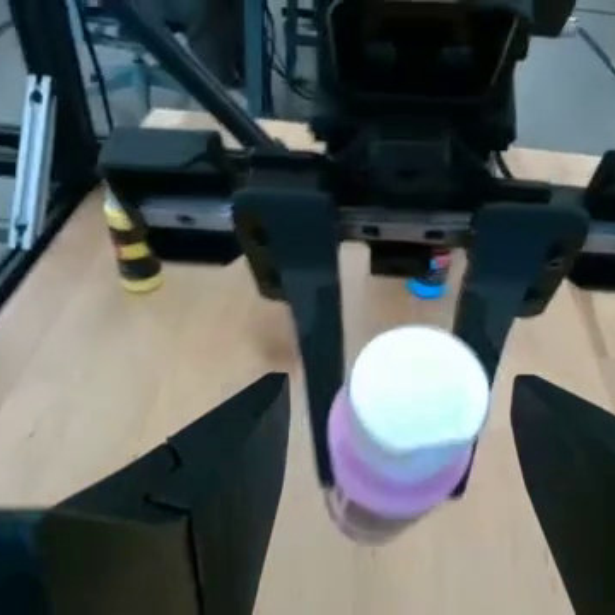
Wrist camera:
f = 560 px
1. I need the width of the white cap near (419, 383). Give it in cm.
2.7 centimeters.
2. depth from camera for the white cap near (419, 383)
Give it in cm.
10.5 centimeters.
